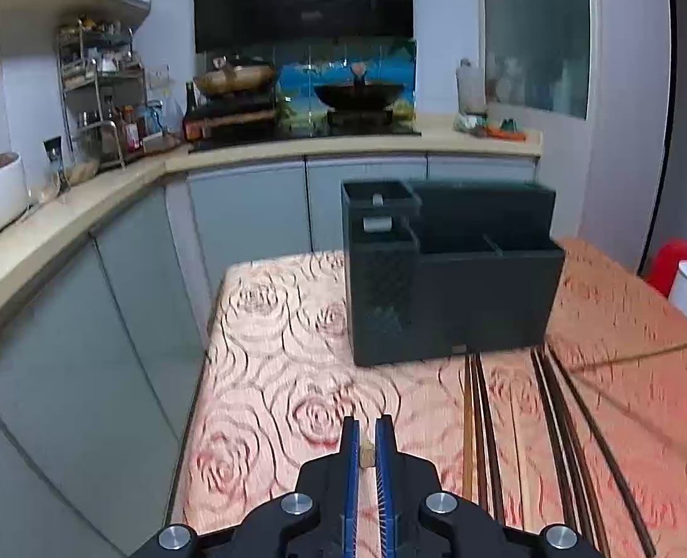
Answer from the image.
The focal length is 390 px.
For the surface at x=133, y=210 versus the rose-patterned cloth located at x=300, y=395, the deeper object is the surface at x=133, y=210.
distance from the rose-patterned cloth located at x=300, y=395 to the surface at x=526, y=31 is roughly 142.3 cm
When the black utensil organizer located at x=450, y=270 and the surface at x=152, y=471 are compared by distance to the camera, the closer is the black utensil organizer located at x=450, y=270.
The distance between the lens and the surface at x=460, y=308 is 34.4 cm.
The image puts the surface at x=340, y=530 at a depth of 6.9 cm.
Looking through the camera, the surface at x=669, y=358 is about 33.9 cm away.
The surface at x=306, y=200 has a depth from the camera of 117.1 cm.
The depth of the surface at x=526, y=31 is 106.6 cm.
